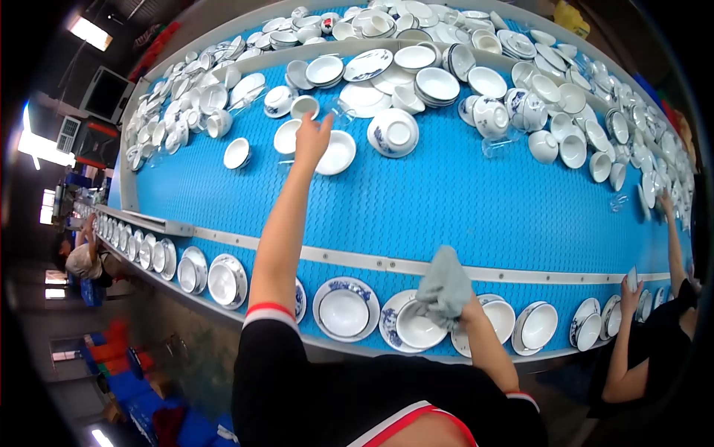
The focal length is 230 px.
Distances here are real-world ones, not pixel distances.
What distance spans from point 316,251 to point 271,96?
0.469 metres

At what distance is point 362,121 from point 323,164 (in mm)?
157

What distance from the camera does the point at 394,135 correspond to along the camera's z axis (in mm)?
468

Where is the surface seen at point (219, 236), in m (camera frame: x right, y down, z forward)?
(-0.423, 0.031, 0.604)

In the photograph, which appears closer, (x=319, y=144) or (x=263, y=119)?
(x=319, y=144)

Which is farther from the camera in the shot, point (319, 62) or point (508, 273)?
point (319, 62)

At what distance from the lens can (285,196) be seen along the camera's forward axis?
0.367m

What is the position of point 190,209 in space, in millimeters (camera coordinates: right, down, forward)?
(-603, -59, 656)

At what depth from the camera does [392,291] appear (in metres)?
0.502

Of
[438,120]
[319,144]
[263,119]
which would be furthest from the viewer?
[263,119]

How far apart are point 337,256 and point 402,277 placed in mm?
156

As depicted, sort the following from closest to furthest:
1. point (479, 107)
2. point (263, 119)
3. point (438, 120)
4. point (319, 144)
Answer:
point (319, 144) < point (479, 107) < point (438, 120) < point (263, 119)

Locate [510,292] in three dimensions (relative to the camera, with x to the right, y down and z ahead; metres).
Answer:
(0.360, 0.157, 0.449)

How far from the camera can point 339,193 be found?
547 millimetres

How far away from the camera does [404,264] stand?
0.504 meters

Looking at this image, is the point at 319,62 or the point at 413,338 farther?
the point at 319,62

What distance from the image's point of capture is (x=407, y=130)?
0.470 meters

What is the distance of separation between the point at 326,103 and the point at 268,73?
12.53 inches

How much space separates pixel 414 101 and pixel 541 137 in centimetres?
36.0

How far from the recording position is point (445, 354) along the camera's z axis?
46.1cm

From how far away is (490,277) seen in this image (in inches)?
18.20

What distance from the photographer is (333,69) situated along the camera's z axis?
54.2 centimetres

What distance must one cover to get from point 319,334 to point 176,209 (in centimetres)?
71.1
